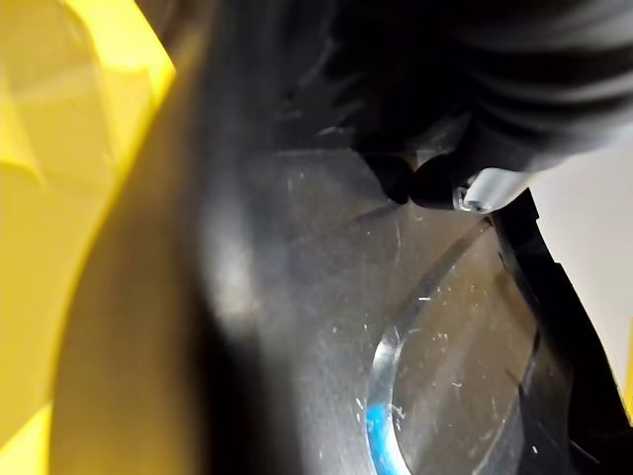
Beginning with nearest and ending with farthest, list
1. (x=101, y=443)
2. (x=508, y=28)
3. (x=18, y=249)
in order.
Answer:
(x=508, y=28)
(x=101, y=443)
(x=18, y=249)

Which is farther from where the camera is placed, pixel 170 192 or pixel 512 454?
pixel 512 454

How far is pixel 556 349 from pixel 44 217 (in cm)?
20.2

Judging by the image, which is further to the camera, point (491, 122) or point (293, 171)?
point (293, 171)

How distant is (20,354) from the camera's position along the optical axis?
0.08 m

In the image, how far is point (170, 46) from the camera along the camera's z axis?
0.287 feet

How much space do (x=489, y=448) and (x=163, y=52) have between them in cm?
17.3

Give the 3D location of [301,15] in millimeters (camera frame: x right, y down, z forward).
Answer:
(-5, -43, 56)

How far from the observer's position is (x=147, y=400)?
0.244 feet

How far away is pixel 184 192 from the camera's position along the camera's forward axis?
0.292 feet

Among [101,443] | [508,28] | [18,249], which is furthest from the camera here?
[18,249]

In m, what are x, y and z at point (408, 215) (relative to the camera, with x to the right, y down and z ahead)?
(0.032, -0.011, 0.114)

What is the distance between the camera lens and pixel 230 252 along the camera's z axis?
0.09 meters

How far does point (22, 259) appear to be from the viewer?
8.8 centimetres

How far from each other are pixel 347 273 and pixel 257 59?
0.07m

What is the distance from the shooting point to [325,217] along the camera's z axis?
0.322 ft

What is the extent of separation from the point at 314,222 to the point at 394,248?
0.109ft

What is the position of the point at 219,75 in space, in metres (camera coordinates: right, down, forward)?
(-0.029, -0.046, 0.081)

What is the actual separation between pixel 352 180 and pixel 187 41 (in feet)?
0.20

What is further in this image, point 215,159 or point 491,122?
point 215,159

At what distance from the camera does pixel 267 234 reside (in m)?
0.09

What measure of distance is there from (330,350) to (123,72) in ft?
0.35

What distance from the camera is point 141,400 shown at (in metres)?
0.07
